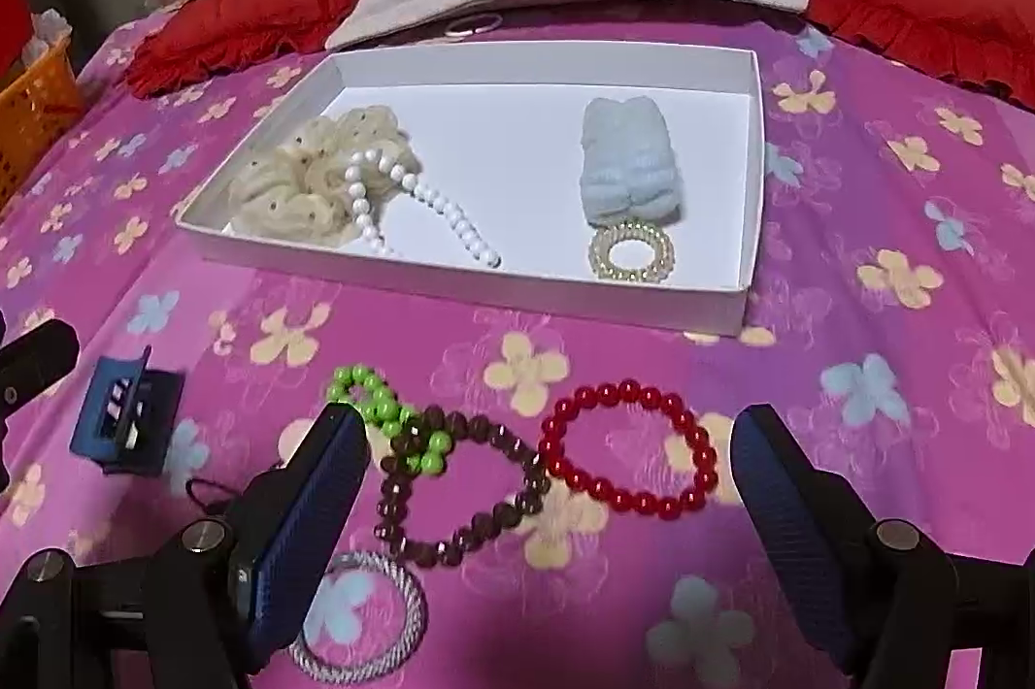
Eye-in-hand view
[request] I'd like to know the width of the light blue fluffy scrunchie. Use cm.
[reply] Around 4.7 cm
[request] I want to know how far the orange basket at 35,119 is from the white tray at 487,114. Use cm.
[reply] Around 56.6 cm
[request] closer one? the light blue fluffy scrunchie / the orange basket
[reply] The light blue fluffy scrunchie
